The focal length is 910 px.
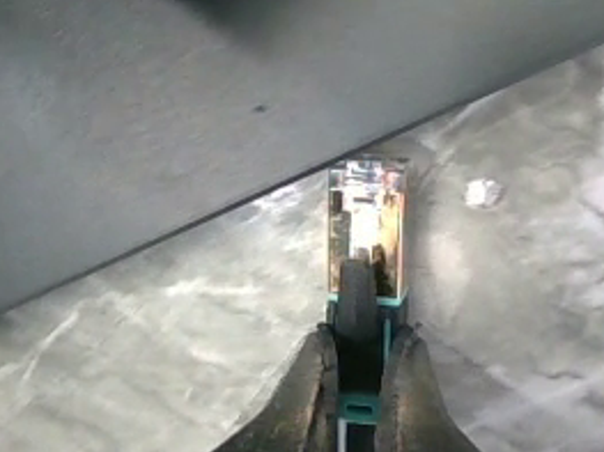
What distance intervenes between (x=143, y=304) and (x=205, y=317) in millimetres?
11

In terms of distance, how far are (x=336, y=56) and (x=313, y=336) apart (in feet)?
0.147

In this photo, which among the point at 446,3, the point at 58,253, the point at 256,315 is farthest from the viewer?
the point at 256,315

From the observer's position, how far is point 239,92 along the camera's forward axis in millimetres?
123

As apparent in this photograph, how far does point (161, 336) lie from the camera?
0.162 m

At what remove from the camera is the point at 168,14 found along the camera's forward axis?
0.122 meters

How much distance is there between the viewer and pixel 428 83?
11.7 cm

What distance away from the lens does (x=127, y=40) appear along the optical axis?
12.4 cm

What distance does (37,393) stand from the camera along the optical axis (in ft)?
0.559

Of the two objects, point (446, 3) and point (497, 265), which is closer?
point (446, 3)

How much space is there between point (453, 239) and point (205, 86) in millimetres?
48

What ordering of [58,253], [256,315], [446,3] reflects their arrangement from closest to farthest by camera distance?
[446,3]
[58,253]
[256,315]

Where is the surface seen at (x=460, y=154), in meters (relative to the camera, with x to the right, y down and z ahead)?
(0.025, -0.011, 0.142)

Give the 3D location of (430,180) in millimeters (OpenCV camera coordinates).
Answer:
(21, -7, 144)

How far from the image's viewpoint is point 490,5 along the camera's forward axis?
0.113 meters

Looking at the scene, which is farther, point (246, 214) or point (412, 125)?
point (246, 214)

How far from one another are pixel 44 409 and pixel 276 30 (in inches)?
3.53

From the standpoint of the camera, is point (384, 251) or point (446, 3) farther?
point (384, 251)

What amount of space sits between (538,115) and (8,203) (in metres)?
0.080

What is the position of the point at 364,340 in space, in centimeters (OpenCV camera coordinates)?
(1.0, 1.7, 13.6)

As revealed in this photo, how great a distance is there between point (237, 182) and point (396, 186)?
2.7 centimetres

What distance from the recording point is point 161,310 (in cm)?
16.0

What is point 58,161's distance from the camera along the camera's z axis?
0.131 meters
